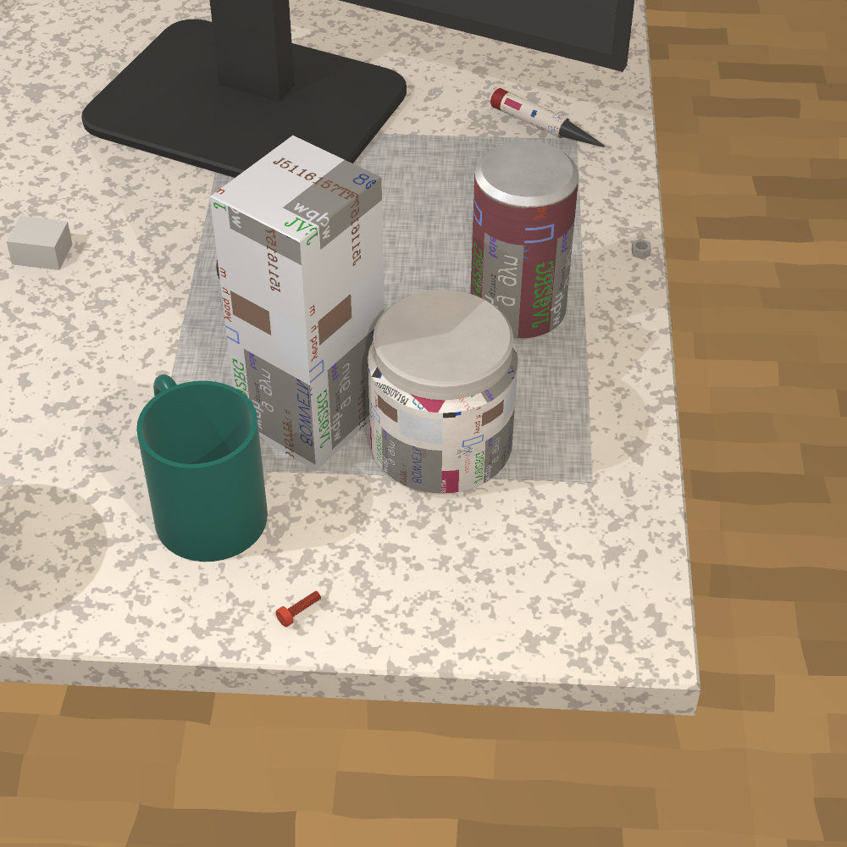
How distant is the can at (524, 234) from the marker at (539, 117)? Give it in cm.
around 25.5 cm

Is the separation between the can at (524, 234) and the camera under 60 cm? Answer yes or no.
no

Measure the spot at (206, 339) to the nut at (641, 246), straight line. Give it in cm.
around 31.8 cm

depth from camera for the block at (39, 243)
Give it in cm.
around 108.1 cm

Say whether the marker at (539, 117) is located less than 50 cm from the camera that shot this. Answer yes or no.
no

